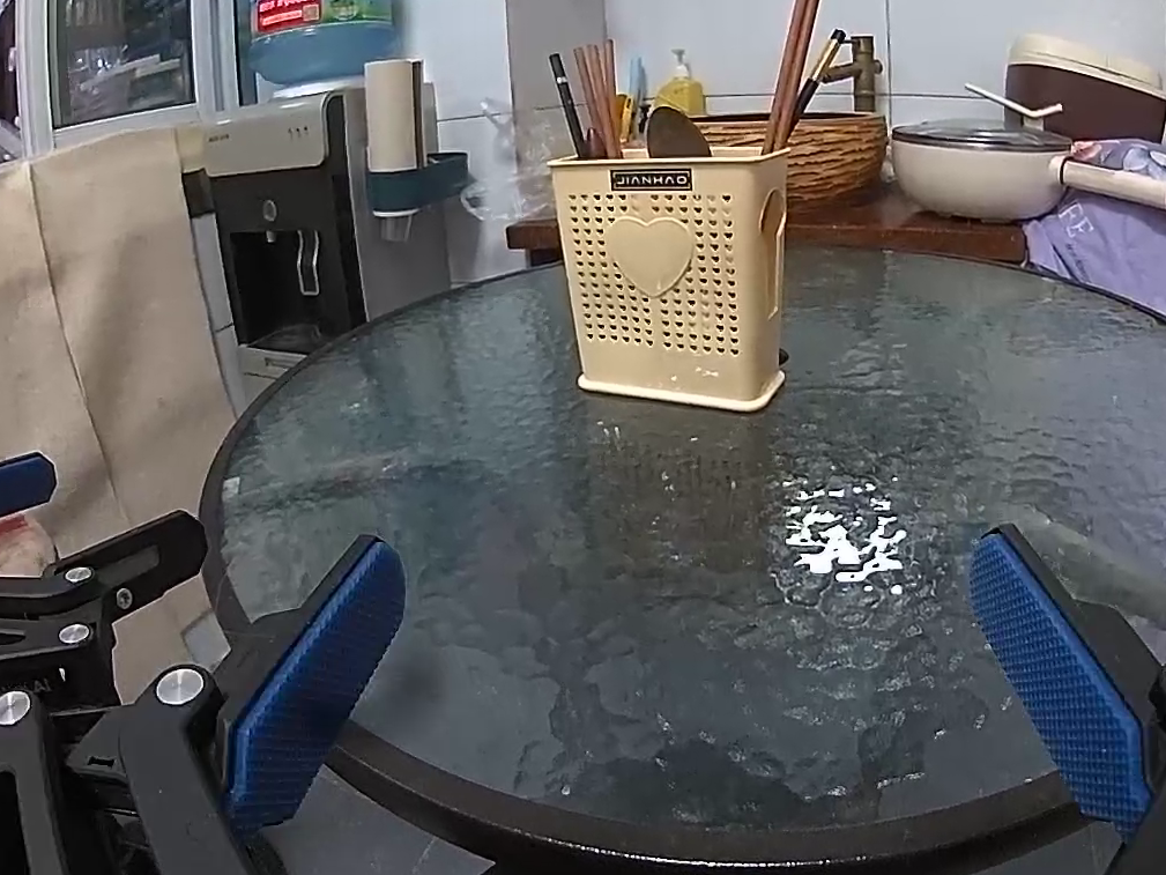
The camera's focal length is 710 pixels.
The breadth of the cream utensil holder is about one hundred thirty-six millimetres.
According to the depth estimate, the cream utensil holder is four hundred sixteen millimetres from the camera.
